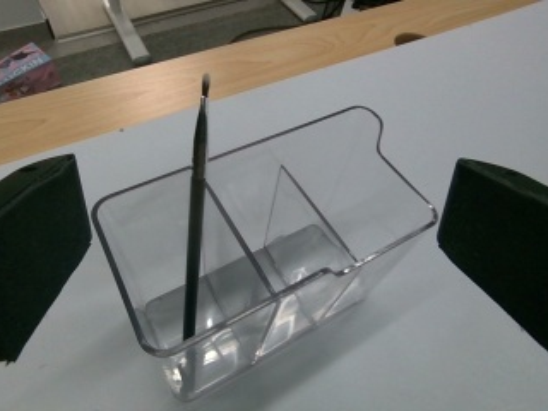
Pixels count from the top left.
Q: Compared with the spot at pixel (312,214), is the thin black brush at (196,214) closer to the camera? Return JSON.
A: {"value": true}
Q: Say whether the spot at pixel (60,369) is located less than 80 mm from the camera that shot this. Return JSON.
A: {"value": false}
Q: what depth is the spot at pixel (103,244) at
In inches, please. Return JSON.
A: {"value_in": 4.8}
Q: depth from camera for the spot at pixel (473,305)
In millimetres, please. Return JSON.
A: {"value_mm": 238}
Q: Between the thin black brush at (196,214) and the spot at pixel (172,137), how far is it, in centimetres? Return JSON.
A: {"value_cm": 16.3}
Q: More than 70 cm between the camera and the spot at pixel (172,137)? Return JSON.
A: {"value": false}
